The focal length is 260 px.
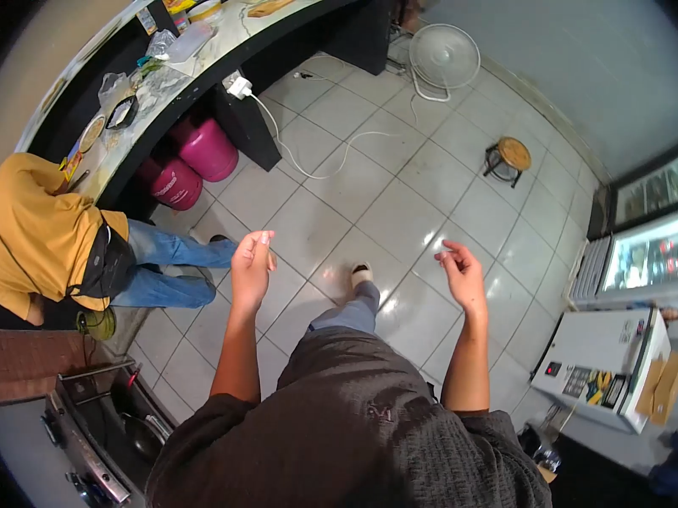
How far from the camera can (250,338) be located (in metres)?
0.373

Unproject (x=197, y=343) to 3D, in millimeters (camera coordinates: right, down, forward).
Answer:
(-874, 541, 1360)

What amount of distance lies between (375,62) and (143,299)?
7.241 ft

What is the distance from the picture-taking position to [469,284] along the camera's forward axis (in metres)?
0.405

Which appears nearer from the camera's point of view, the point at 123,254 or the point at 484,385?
the point at 484,385

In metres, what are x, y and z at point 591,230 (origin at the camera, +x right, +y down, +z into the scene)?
(2.031, -0.213, 1.351)

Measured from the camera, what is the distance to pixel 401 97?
5.336ft

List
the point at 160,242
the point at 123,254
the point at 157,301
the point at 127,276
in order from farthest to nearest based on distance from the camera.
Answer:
the point at 157,301
the point at 160,242
the point at 127,276
the point at 123,254

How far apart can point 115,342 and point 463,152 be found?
9.359 feet

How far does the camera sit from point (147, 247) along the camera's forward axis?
819 mm

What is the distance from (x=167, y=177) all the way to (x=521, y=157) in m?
2.126

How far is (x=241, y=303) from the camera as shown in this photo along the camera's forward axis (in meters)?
0.365

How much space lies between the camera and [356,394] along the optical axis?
0.277 metres

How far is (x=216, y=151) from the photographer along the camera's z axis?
4.358ft

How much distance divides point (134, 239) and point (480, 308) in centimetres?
106.0

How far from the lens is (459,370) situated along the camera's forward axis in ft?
1.255

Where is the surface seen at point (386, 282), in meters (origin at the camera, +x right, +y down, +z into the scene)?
(0.266, 0.162, 1.446)

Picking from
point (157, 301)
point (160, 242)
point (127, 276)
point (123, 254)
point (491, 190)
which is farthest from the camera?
point (491, 190)

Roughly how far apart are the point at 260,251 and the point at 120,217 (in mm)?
735

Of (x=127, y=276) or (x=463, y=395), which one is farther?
(x=127, y=276)

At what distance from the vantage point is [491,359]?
134.8 centimetres

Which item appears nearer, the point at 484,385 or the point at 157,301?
the point at 484,385

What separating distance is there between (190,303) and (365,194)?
1.209 meters
